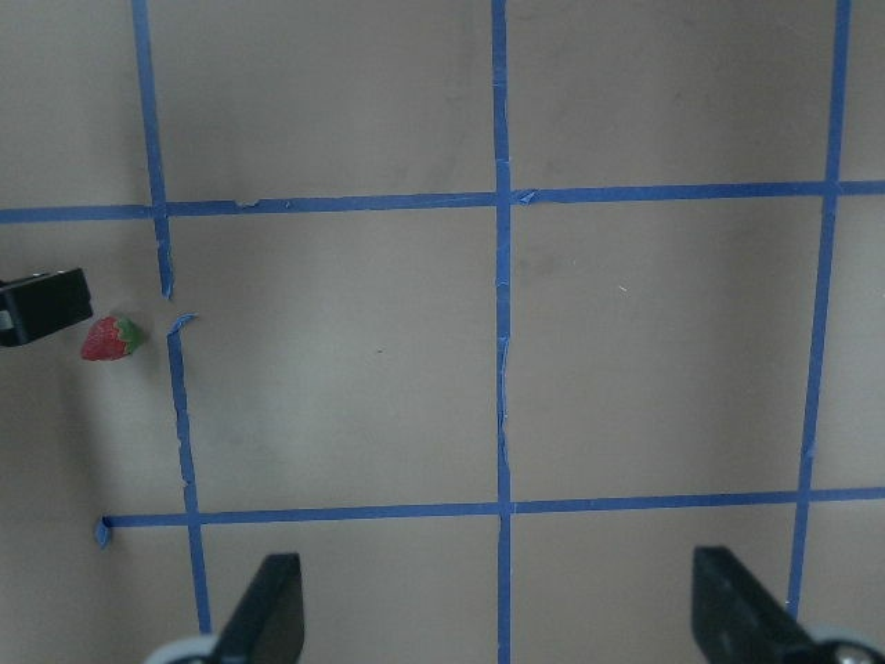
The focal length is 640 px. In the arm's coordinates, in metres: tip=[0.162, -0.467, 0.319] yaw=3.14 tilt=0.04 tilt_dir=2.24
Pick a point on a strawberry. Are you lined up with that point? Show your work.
Strawberry: pixel (112, 338)
Going straight down, the gripper lands at: (455, 354)
Offset right in the picture ≈ -0.238 m
Offset up in the picture ≈ 0.024 m
Picture right, in the arm's axes = (cos(yaw), sin(yaw)) = (cos(3.14), sin(3.14)) = (-1.000, 0.002)
Picture up, in the arm's axes = (-sin(yaw), cos(yaw)) = (-0.002, -1.000)
Move = offset right × picture right + offset up × picture up = -0.238 × (-1.000, 0.002) + 0.024 × (-0.002, -1.000) = (0.238, -0.024) m
New position = tip + move = (0.162, -0.467) + (0.238, -0.024) = (0.400, -0.491) m
Length of the move = √(0.238² + (-0.024)²) = 0.239 m
Lined up (within 0.02 m)? 0.239 ≥ 0.02, so no
